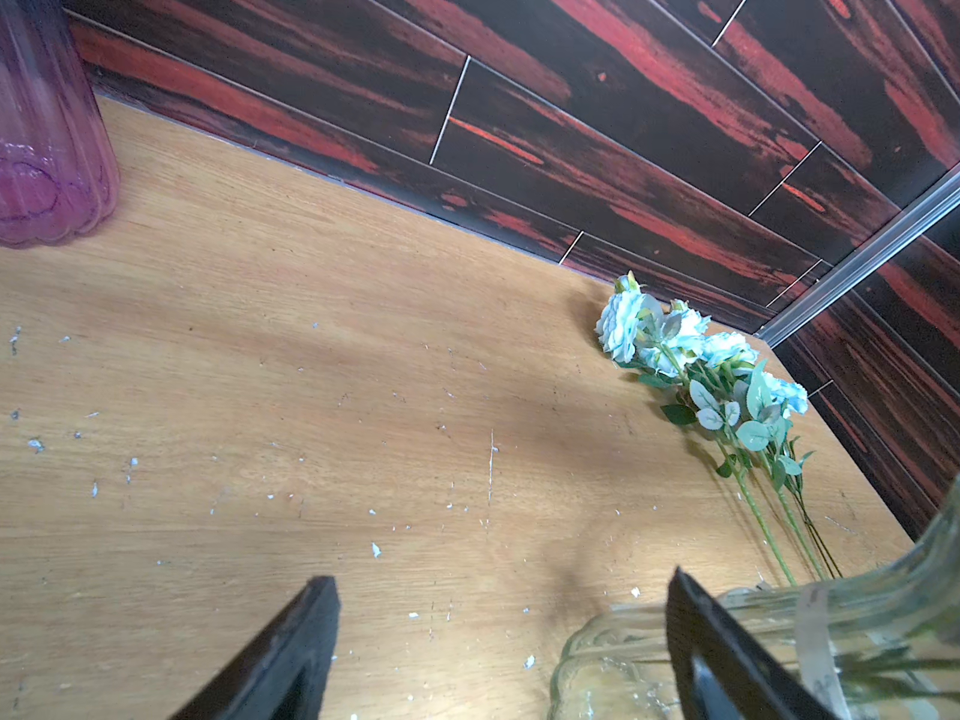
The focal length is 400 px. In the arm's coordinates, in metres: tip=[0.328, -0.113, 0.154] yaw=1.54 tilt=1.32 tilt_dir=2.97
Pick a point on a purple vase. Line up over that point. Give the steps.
Purple vase: pixel (17, 163)
Spot straight below the gripper: (348, 702)
Gap right in the image ~ -0.237 m
Gap up in the image ~ 0.190 m
Image right, in the arm's axes = (cos(yaw), sin(yaw)) = (cos(1.54), sin(1.54)) = (0.031, 1.000)
Image up, in the arm's axes = (-sin(yaw), cos(yaw)) = (-1.000, 0.031)
Move = gap right * image right + gap up * image up = -0.237 * (0.031, 1.000) + 0.190 * (-1.000, 0.031) = (-0.197, -0.231) m
Target = tip + move = (0.328, -0.113) + (-0.197, -0.231) = (0.131, -0.344) m
Distance to move = sqrt((-0.197)**2 + (-0.231)**2) = 0.304 m
Lined up before moving (within 0.02 m)? 0.304 >= 0.02, so no
